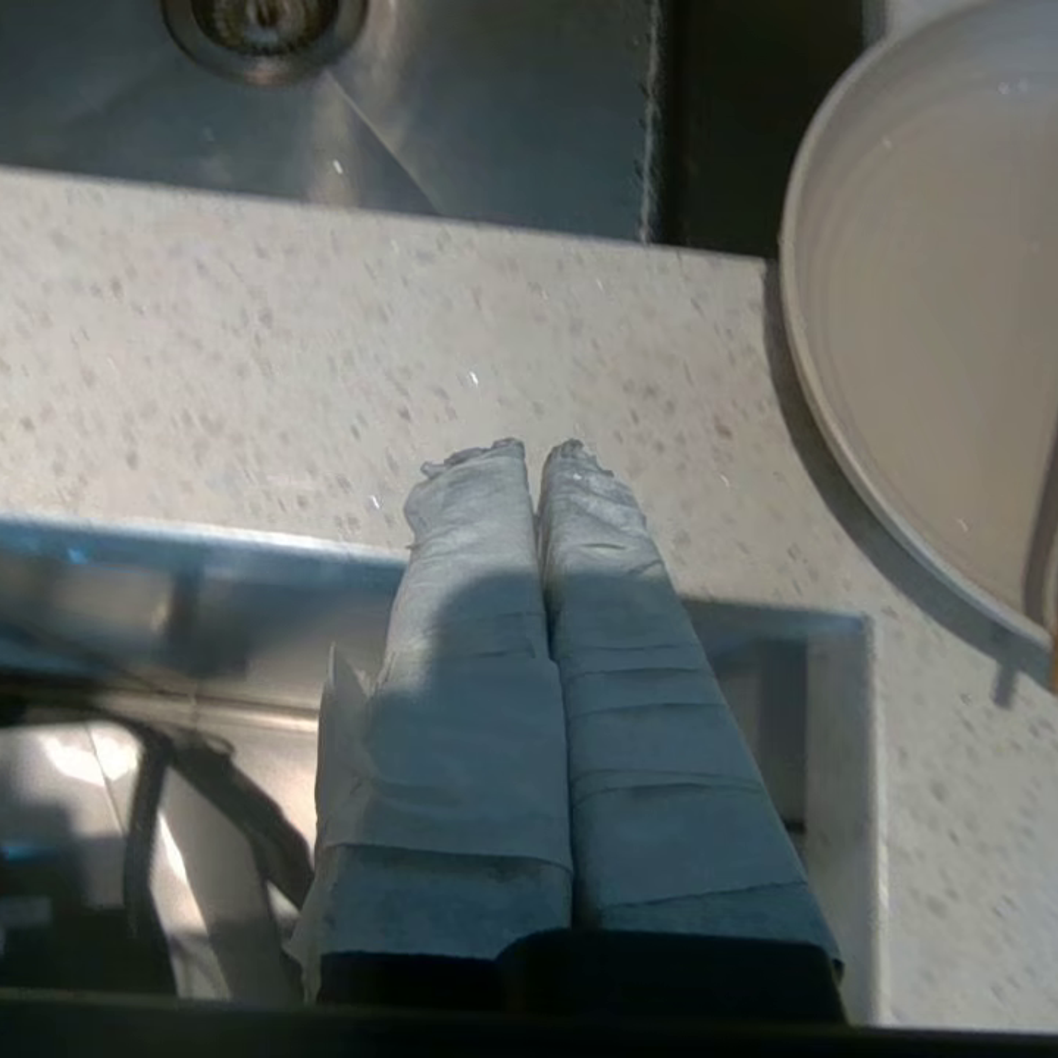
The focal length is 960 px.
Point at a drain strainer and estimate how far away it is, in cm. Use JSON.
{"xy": [265, 41], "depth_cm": 55.2}
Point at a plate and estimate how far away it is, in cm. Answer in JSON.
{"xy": [977, 141], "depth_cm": 26.9}
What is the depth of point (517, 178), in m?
0.532
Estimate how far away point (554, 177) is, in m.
0.534
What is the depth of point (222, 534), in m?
0.241
